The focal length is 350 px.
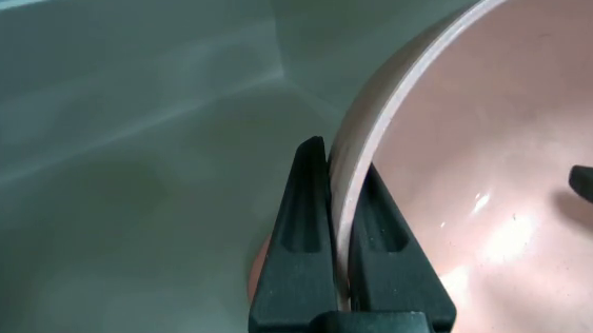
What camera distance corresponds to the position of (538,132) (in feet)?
0.486

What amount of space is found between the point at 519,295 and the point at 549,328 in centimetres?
1.7

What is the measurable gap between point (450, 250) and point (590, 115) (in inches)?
3.16

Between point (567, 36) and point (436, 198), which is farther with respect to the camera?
point (436, 198)

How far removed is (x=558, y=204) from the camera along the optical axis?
153 mm

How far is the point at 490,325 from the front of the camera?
0.484 feet

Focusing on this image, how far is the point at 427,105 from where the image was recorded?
0.429ft

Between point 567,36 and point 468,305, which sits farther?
point 468,305

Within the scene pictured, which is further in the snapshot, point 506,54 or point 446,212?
point 446,212

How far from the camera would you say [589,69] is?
127mm

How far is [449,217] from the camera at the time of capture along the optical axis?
0.508 ft

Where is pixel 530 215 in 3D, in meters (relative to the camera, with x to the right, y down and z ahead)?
(0.109, 0.023, 0.156)

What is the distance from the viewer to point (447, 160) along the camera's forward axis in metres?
0.147

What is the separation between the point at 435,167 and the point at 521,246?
0.192 ft

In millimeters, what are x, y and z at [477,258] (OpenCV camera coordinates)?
(84, 43, 156)

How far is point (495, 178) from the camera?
157 millimetres

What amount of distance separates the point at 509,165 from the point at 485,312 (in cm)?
6.7

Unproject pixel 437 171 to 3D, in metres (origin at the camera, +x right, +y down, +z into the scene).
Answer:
(0.061, 0.002, 0.147)

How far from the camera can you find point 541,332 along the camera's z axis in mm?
144

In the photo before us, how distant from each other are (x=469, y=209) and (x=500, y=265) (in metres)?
0.029
